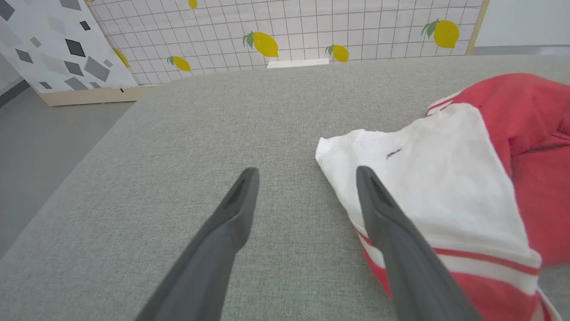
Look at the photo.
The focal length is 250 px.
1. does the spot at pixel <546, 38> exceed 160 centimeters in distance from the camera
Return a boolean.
false
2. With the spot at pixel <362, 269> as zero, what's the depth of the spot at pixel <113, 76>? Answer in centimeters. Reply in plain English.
Along the viewing axis, the spot at pixel <113, 76> lies beyond the spot at pixel <362, 269> by 87.4 centimeters.
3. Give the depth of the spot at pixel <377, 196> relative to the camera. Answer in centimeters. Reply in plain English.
Seen from the camera, the spot at pixel <377, 196> lies at a depth of 8.5 centimeters.
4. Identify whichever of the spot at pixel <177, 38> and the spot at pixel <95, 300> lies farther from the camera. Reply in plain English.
Of the pair the spot at pixel <177, 38> and the spot at pixel <95, 300>, the one farther out is the spot at pixel <177, 38>.
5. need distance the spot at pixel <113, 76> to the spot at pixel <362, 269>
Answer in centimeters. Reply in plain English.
The spot at pixel <113, 76> and the spot at pixel <362, 269> sit about 123.3 centimeters from each other.
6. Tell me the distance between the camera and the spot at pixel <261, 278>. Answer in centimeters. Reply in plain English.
As far as I can tell, the spot at pixel <261, 278> is 16.4 centimeters from the camera.
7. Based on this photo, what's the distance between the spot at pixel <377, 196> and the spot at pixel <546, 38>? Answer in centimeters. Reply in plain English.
The direct distance between the spot at pixel <377, 196> and the spot at pixel <546, 38> works out to 133.0 centimeters.
